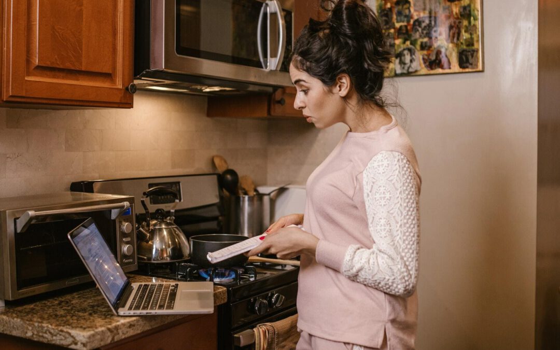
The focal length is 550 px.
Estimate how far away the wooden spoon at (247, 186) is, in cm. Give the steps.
Opposite edges: (247, 175), (247, 194)
Actual span across the view ≈ 9.6 cm
Span in pixels = 194 − 175 = 19 px
Distance from the camera = focal length × actual span / span in pixels = 550 × 9.6 / 19 = 277.9 cm
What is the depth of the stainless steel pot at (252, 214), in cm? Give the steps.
Opposite edges: (228, 233), (286, 186)
Actual span across the view ≈ 35.0 cm
Span in pixels = √((286 − 228)² + (233 − 186)²) = 75 px
Distance from the camera = focal length × actual span / span in pixels = 550 × 35.0 / 75 = 256.7 cm
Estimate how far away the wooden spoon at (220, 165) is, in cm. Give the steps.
Opposite edges: (214, 155), (224, 171)
Actual span across the view ≈ 9.0 cm
Span in pixels = √((224 − 214)² + (171 − 155)²) = 19 px
Distance from the camera = focal length × actual span / span in pixels = 550 × 9.0 / 19 = 260.5 cm
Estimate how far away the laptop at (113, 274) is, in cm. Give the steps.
Opposite edges: (67, 235), (213, 312)
Actual span across the view ≈ 43.6 cm
Span in pixels = √((213 − 67)² + (312 − 235)²) = 165 px
Distance from the camera = focal length × actual span / span in pixels = 550 × 43.6 / 165 = 145.3 cm
